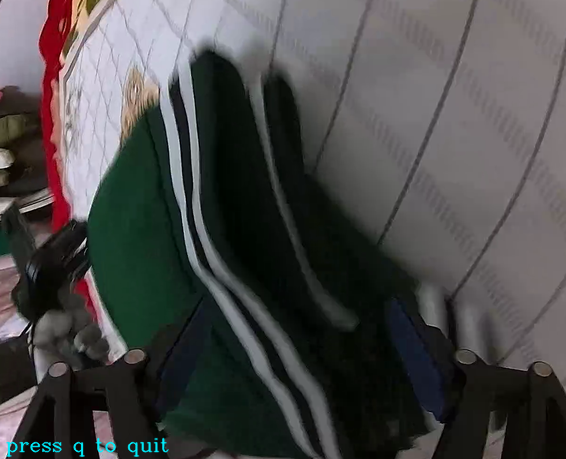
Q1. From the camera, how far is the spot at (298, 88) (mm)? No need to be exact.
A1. 156

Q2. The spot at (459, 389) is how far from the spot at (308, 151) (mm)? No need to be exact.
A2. 143

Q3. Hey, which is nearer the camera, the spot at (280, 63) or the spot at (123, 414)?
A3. spot at (123, 414)

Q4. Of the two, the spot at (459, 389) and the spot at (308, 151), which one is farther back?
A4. spot at (308, 151)

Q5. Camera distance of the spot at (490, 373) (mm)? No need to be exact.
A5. 55

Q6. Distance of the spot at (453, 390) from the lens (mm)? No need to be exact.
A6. 57

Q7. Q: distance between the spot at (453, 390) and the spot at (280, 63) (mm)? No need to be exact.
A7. 184

